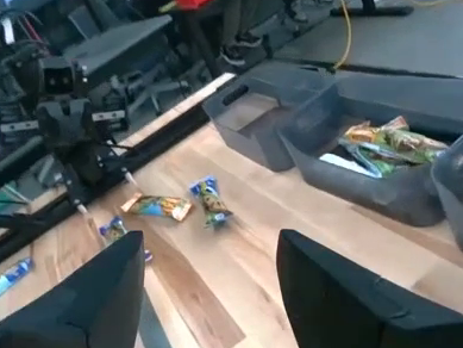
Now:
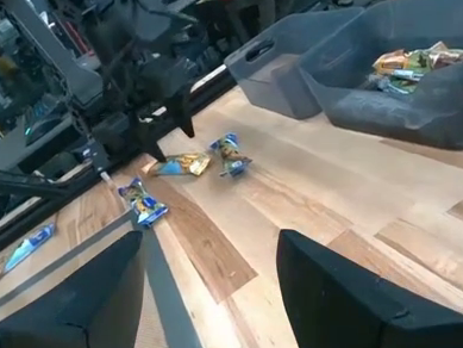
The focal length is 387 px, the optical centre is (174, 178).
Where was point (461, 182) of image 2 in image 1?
[420, 260]
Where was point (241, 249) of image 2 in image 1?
[228, 307]
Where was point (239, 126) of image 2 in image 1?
[217, 170]
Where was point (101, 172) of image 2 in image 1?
[78, 204]
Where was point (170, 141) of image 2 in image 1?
[148, 177]
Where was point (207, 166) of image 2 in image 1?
[188, 211]
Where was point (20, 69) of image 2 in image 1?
out of view
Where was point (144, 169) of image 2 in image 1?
[124, 208]
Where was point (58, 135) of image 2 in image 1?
[26, 156]
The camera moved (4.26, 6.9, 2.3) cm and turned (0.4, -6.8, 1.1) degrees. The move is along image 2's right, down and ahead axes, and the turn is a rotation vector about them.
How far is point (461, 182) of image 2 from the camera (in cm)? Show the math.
In image 1: (420, 260)
Lens distortion: small
Without the rotation = (420, 260) rotated by (-0.4, 6.8, -1.1) degrees = (492, 265)
Parallax in y = 265 - 182 = 83 px
Pixels from centre = 265 - 178 = 87 px
Depth = (focal length * move down - pixels from centre * move ahead) / parallax = (387 * 6.9 - 87 * 2.3) / 83 = (2670.3 - 200.1) / 83 = 2470.2 / 83 = 29.8 cm
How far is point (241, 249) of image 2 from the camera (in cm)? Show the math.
In image 1: (228, 307)
Lens distortion: small
Without the rotation = (228, 307) rotated by (-0.4, 6.8, -1.1) degrees = (279, 312)
Parallax in y = 312 - 249 = 63 px
Pixels from centre = 312 - 178 = 134 px
Depth = (focal length * move down - pixels from centre * move ahead) / parallax = (387 * 6.9 - 134 * 2.3) / 63 = (2670.3 - 308.2) / 63 = 2362.1 / 63 = 37.5 cm
